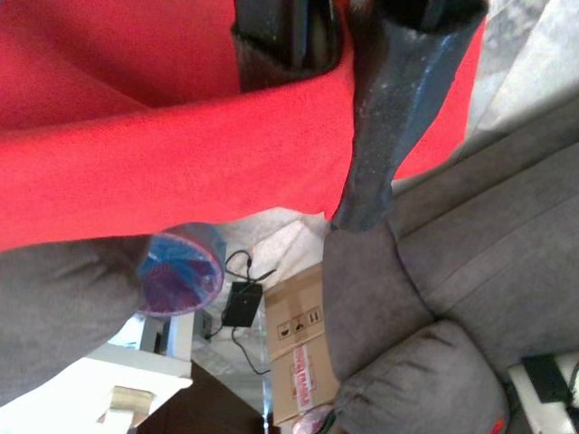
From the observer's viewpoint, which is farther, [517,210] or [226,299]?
[226,299]

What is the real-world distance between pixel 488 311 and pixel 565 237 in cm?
18.0

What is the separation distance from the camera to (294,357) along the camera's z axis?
1002 millimetres

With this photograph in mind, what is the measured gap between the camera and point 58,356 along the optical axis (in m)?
0.362

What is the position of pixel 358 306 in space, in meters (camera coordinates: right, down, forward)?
(0.140, 0.184, 0.757)

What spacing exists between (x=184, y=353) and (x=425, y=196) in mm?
721

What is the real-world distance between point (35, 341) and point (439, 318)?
2.038 ft

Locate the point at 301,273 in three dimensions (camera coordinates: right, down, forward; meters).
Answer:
(0.030, 0.171, 1.153)

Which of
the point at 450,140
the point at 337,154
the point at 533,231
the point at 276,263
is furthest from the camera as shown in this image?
the point at 276,263

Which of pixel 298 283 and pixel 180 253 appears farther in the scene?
pixel 298 283

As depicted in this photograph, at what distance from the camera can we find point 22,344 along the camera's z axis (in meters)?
0.333

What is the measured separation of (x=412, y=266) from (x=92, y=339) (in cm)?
57.8

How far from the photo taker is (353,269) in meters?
0.821

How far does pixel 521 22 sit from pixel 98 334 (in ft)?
3.026

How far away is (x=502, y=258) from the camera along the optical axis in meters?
0.625

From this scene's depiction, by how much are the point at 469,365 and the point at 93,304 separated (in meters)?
0.596

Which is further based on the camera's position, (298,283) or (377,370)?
(298,283)

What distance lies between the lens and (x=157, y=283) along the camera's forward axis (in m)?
0.839

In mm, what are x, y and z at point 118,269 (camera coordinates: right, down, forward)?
(-175, 50, 358)

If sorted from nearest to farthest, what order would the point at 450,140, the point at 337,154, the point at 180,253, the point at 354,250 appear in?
the point at 337,154 → the point at 450,140 → the point at 180,253 → the point at 354,250

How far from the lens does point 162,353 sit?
1168 mm

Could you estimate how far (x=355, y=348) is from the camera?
0.708m

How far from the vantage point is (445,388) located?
59.5 cm
